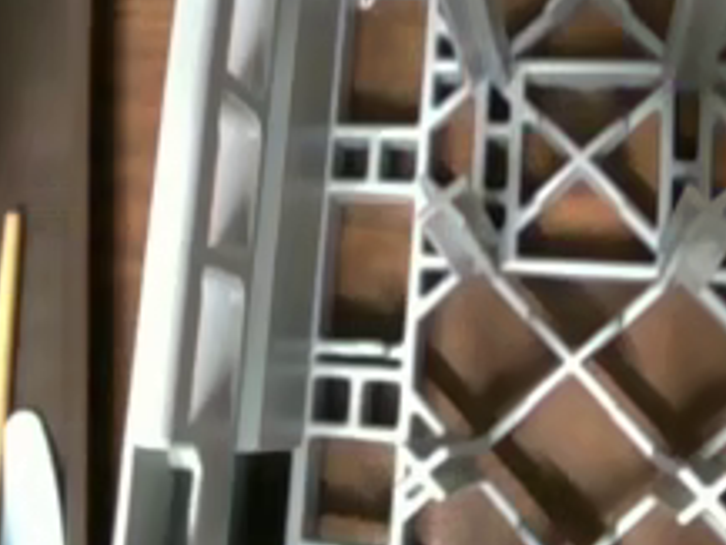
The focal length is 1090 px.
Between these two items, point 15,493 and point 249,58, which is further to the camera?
point 15,493

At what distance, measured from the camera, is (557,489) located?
0.974 ft

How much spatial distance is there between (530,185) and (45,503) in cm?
16.7

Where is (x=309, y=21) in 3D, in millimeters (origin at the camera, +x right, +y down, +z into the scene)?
(-15, -68, 290)

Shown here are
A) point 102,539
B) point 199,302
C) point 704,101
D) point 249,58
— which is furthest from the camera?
point 102,539

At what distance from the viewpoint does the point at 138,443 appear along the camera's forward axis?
21.8 centimetres

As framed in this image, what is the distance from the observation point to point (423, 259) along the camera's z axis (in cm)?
29.5

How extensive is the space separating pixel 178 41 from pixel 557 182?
109mm

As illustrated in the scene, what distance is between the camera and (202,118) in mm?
228

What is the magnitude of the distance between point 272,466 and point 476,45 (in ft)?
0.404

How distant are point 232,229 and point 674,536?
141mm

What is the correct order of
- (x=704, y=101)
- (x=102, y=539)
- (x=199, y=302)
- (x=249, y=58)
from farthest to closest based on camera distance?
(x=102, y=539) > (x=704, y=101) > (x=249, y=58) > (x=199, y=302)

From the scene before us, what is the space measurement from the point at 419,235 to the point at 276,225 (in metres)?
0.047

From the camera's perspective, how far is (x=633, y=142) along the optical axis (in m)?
0.295

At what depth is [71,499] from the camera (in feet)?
1.026

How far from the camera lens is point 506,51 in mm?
287

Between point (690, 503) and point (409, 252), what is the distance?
0.328ft

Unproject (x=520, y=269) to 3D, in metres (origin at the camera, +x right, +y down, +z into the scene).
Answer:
(0.042, -0.001, 0.292)

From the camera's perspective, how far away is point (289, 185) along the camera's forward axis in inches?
10.97

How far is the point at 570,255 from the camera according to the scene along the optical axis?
11.72 inches

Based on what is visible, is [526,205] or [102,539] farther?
[102,539]

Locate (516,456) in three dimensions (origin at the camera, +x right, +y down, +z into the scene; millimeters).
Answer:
(42, 49, 299)
